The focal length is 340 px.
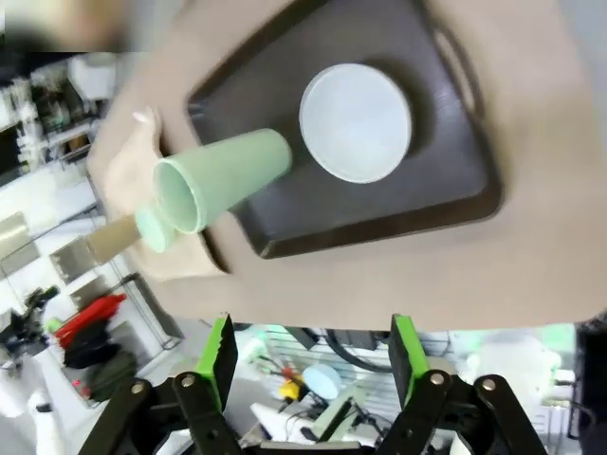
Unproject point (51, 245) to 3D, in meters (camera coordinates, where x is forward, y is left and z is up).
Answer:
(3.184, 2.872, -0.123)

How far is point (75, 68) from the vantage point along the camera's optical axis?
1.880 meters

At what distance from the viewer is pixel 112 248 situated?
2.401 feet

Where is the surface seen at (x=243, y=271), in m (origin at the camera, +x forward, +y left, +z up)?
(0.653, 0.118, -0.072)

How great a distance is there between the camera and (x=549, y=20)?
0.656 feet

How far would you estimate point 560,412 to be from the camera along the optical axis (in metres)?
0.512

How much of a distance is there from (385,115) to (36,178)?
414.9cm

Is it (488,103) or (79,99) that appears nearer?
(488,103)

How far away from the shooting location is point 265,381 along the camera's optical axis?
4.000 feet

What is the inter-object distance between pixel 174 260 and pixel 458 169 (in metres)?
0.689

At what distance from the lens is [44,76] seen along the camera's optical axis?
202.0 centimetres

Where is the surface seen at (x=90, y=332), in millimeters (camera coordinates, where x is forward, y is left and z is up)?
(3235, 2390, -1093)

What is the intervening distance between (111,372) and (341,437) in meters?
3.604

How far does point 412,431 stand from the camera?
78mm

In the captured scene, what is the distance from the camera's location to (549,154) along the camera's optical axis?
0.259 m

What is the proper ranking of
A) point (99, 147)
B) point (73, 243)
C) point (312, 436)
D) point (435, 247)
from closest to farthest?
point (435, 247)
point (99, 147)
point (312, 436)
point (73, 243)

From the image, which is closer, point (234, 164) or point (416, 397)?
point (416, 397)

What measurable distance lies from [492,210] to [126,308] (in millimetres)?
4354

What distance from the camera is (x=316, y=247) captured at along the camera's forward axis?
46.4 cm

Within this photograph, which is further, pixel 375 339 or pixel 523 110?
pixel 375 339

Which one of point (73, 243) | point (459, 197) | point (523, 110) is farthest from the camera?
point (73, 243)

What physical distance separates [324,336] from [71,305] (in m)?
3.741

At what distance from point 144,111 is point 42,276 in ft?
12.058
